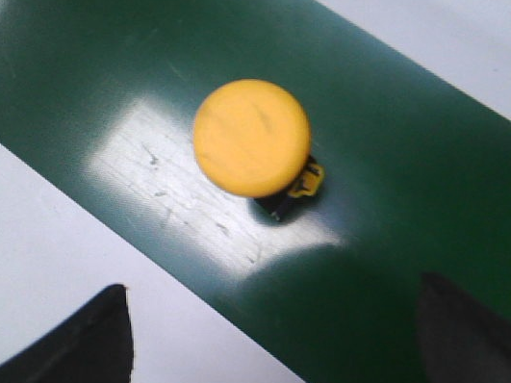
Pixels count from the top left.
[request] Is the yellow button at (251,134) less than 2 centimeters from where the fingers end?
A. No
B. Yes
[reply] A
